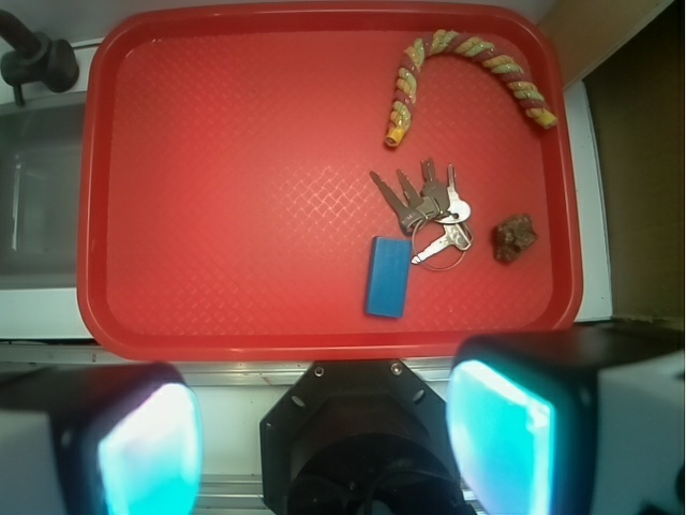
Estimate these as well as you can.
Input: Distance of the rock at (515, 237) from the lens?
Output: I'd estimate 28.6 cm.
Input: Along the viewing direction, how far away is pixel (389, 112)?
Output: That's 30.9 cm.
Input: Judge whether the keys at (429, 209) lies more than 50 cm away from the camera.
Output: no
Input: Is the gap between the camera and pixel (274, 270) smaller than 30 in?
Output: yes
